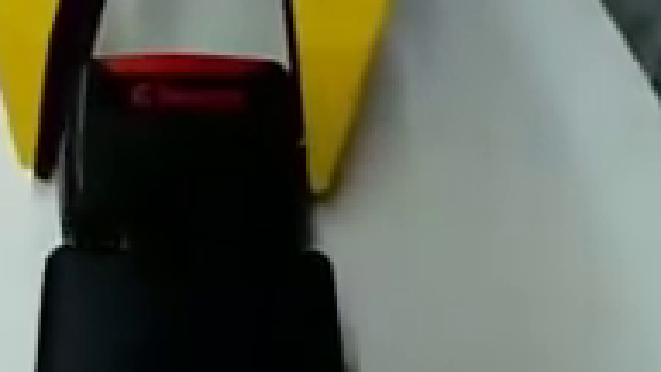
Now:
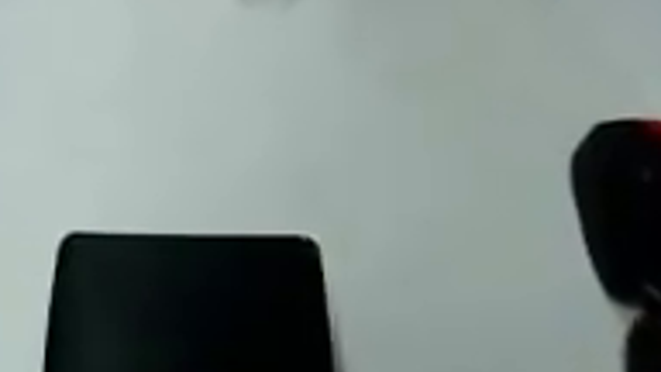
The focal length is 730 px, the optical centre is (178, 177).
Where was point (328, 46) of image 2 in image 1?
out of view
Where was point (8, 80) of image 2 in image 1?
out of view
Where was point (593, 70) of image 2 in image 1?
out of view
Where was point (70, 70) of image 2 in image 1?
out of view
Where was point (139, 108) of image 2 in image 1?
out of view
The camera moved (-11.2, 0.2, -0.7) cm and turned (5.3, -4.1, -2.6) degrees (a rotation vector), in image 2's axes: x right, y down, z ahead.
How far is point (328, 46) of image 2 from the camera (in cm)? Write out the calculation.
In image 1: out of view, so can't triangulate
Estimated depth ≈ 22.1 cm
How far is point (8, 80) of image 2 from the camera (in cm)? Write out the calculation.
In image 1: out of view, so can't triangulate
Estimated depth ≈ 21.3 cm
